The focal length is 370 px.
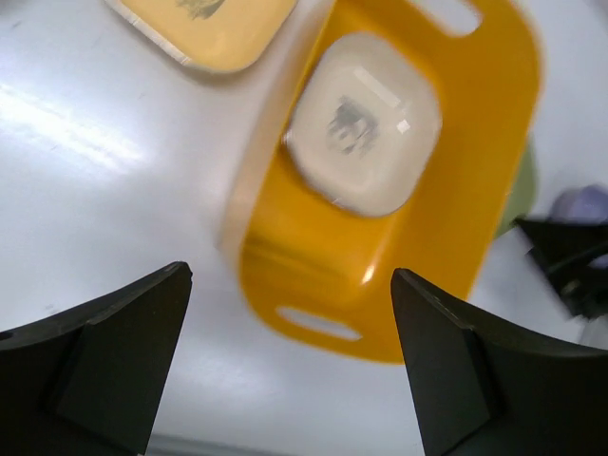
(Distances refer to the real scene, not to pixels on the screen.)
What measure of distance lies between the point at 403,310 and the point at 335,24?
1.054ft

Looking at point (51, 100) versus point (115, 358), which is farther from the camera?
point (51, 100)

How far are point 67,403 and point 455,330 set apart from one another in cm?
8.5

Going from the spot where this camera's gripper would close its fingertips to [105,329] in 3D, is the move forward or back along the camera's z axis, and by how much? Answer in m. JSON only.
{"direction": "back", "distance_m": 0.061}

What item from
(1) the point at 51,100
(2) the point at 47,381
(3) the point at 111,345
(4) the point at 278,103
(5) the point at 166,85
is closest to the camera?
(2) the point at 47,381

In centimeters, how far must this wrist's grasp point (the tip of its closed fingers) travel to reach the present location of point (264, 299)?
17.5

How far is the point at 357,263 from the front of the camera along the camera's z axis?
1.331 ft

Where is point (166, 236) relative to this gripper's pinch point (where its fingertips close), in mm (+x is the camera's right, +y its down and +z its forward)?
(-113, -13, 174)

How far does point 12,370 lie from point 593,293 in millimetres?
417

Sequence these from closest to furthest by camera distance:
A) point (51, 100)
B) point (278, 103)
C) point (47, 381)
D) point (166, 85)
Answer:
point (47, 381) < point (51, 100) < point (166, 85) < point (278, 103)

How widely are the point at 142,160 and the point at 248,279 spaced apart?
0.14 meters

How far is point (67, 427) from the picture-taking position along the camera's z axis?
2.97 inches

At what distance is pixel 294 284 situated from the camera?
37.5 centimetres

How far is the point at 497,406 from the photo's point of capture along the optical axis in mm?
69

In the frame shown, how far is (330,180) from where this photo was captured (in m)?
0.34

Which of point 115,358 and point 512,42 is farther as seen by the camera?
point 512,42

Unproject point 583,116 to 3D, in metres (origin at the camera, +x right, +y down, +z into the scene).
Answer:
(0.417, -0.171, 0.549)

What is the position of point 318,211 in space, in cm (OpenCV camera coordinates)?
(1.5, -2.0, 38.0)

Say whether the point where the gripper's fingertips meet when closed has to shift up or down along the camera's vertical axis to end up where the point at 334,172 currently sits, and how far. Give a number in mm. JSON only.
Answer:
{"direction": "up", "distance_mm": 71}

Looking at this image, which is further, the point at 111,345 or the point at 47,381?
the point at 111,345

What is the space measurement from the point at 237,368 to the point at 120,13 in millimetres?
324

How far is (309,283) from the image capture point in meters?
0.38

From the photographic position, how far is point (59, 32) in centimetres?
27.5

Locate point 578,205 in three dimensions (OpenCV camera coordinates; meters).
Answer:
(0.401, -0.038, 0.539)

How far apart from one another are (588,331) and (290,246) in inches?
23.70

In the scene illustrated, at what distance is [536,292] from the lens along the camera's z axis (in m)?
0.55

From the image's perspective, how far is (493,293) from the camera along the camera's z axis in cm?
50.8
